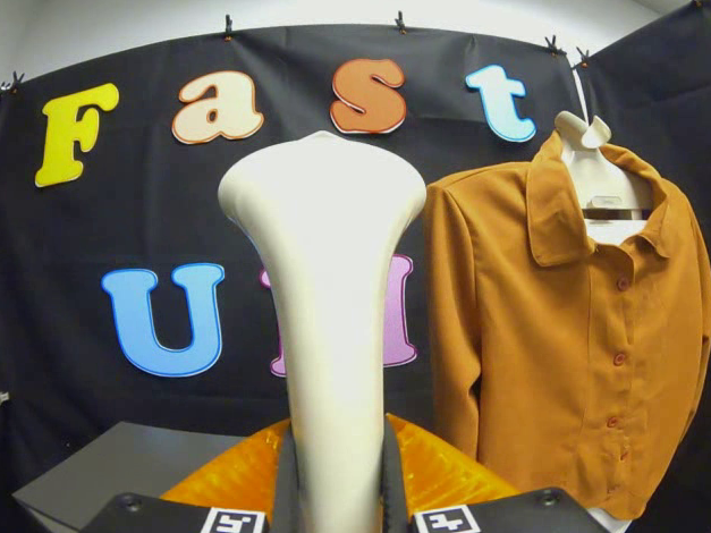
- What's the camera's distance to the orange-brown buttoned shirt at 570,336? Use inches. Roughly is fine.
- about 12 inches
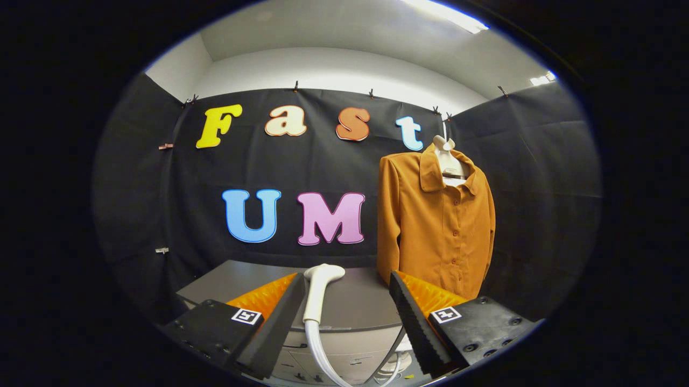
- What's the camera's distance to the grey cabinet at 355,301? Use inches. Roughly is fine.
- about 15 inches
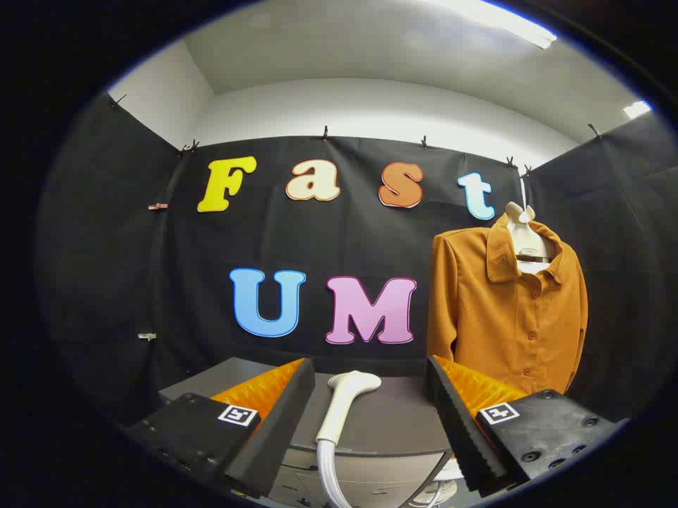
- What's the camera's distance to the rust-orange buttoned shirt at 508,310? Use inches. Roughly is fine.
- about 13 inches
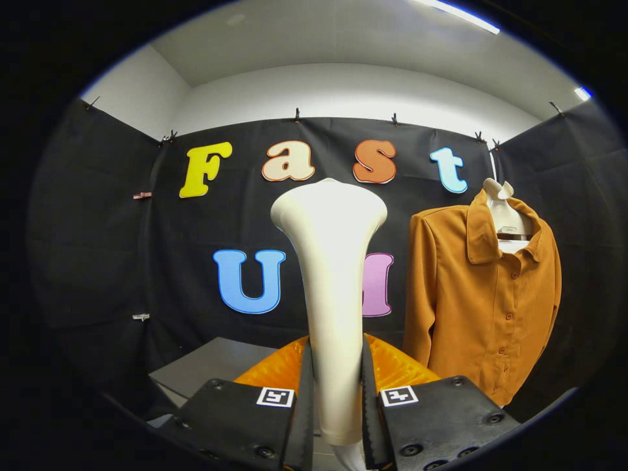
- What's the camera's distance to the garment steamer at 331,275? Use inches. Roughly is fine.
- about 4 inches
